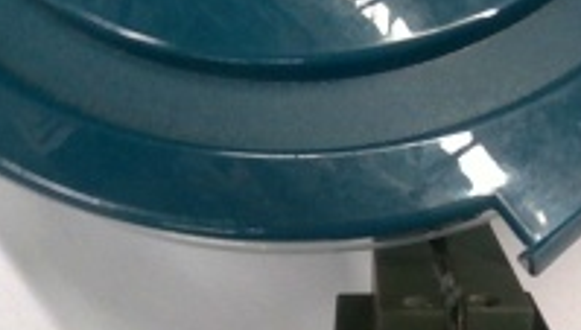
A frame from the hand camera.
[request] From this vantage point, how far off is point (x=4, y=293)? Round it.
[reply] It's roughly 6 inches from the lens.
[request] Guess how far the lid at (x=310, y=16) is from the lens. Round it.
[reply] Approximately 3 inches.
